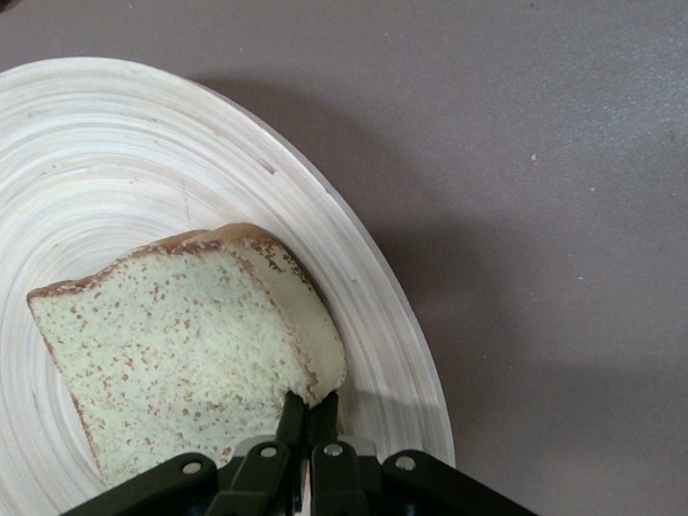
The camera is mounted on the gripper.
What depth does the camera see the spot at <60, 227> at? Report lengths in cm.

19.3 cm

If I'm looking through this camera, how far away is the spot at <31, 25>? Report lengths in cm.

21.2 cm

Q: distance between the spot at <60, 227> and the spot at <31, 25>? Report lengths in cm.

10.7 cm

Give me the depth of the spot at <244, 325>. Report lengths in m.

0.146 m

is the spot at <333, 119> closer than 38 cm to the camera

Yes

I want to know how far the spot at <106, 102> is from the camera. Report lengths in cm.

15.5 cm

